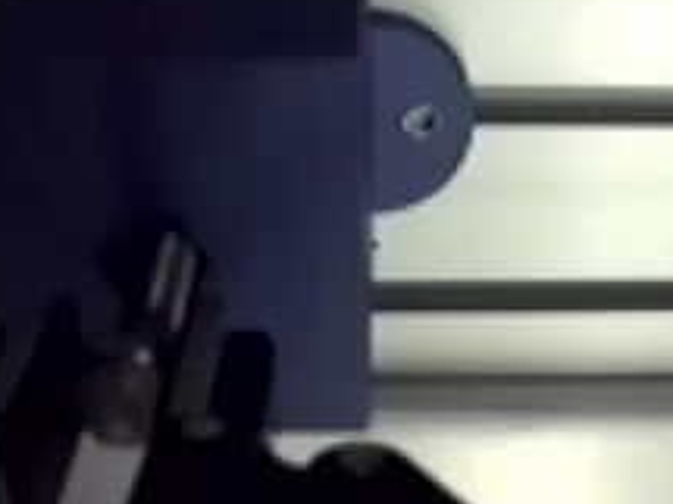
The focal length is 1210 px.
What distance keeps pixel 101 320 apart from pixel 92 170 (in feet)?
0.092

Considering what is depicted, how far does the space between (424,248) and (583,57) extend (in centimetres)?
6.0

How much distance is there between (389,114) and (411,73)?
0.010 meters

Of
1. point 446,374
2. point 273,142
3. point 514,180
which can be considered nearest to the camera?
point 273,142

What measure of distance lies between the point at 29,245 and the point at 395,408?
122mm

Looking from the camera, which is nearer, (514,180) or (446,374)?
(514,180)

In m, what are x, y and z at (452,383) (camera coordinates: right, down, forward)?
(0.029, 0.033, 0.304)

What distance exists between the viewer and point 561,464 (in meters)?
0.303

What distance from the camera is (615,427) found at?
29.7cm

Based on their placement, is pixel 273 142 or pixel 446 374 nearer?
pixel 273 142

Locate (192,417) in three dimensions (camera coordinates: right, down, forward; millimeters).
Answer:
(-17, 20, 141)

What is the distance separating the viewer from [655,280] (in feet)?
0.942

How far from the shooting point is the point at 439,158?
10.26 inches

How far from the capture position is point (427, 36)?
25.0 centimetres

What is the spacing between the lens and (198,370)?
0.511 feet

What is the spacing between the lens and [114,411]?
0.169m

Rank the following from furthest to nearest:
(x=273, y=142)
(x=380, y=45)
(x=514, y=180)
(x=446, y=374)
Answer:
1. (x=446, y=374)
2. (x=514, y=180)
3. (x=380, y=45)
4. (x=273, y=142)

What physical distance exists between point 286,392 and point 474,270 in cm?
8.1

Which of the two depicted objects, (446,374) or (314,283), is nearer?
(314,283)

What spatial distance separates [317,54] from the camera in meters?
0.193

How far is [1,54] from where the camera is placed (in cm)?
19.9

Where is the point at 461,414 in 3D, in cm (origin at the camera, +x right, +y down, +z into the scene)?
(3.1, 4.1, 29.9)

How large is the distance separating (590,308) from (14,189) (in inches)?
5.93
